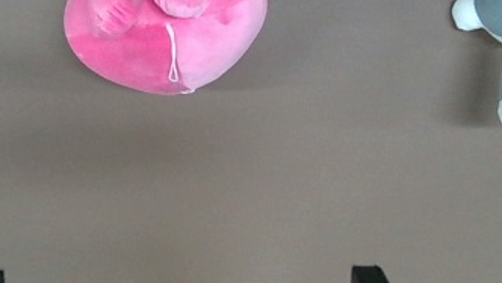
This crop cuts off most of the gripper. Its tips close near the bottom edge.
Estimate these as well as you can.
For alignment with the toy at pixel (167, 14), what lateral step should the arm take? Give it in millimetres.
Left: 28 millimetres

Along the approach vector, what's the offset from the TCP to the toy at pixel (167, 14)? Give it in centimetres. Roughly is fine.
32 centimetres

